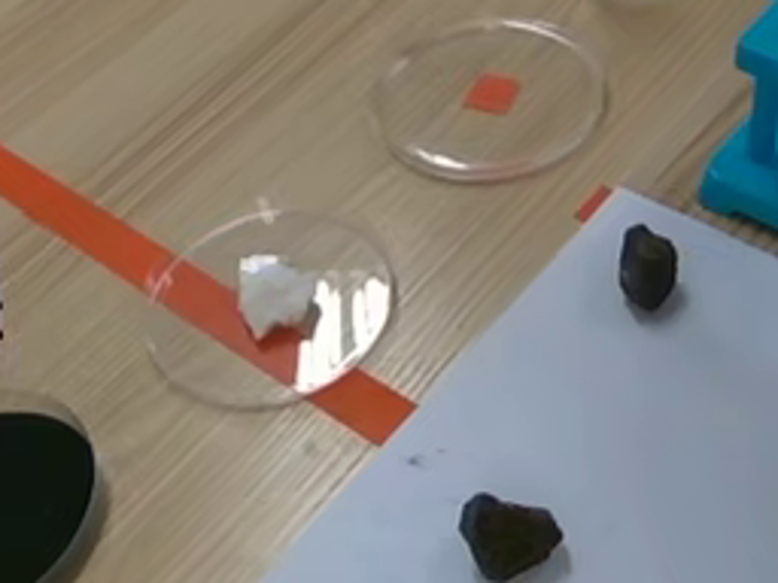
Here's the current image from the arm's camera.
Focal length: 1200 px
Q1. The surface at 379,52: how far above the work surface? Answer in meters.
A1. 0.000 meters

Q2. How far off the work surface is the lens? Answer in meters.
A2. 0.322 meters

